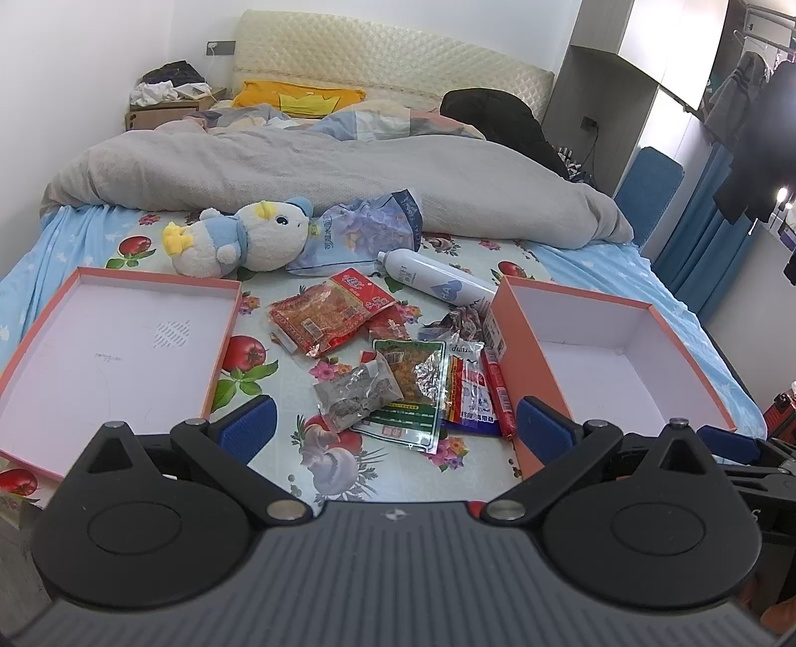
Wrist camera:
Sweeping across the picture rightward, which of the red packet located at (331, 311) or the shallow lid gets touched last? the red packet
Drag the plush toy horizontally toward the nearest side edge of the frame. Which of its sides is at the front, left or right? left
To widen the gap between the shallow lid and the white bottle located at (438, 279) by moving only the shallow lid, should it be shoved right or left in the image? left
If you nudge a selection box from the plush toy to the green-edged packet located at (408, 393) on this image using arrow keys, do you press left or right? right
